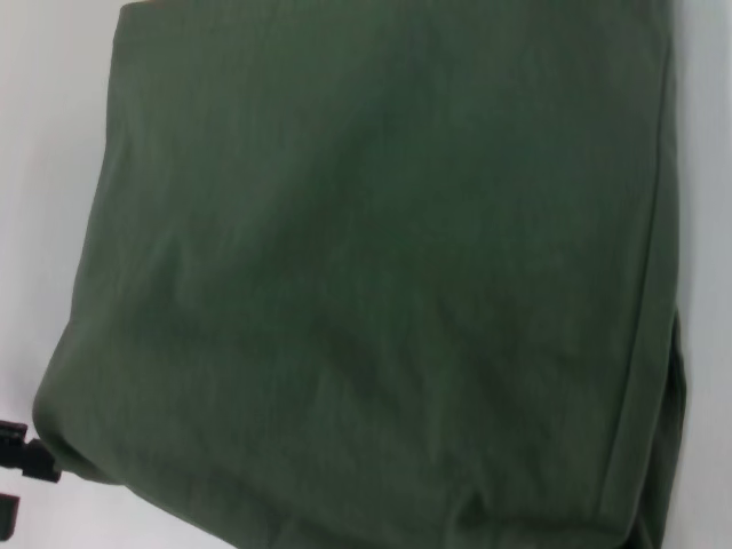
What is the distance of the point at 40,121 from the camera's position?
16.61 inches

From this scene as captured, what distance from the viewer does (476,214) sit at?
24.1 cm

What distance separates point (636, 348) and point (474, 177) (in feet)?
0.255

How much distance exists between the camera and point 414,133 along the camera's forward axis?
0.255m

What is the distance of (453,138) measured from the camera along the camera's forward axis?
24.7 cm

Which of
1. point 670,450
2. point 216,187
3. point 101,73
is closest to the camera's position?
point 670,450

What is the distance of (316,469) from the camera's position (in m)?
0.255

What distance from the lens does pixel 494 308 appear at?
0.772 feet

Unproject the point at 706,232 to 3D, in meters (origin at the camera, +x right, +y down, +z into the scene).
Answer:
(0.104, -0.013, 0.218)

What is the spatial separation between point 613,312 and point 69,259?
0.297 metres

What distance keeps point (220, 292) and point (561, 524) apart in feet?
0.508

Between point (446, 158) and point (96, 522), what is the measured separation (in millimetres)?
253

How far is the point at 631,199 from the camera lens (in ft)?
0.725

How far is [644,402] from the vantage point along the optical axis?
8.49 inches

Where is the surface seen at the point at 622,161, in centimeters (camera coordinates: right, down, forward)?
(8.0, -3.6, 22.3)

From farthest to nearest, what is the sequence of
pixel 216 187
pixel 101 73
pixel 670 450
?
pixel 101 73 → pixel 216 187 → pixel 670 450

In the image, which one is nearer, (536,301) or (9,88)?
(536,301)

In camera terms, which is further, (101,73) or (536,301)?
(101,73)

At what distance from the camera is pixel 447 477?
0.755ft

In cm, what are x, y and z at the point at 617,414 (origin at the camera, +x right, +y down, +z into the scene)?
(7.6, 4.3, 21.8)

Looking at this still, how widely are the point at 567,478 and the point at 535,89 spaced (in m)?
0.128

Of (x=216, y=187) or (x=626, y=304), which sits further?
(x=216, y=187)
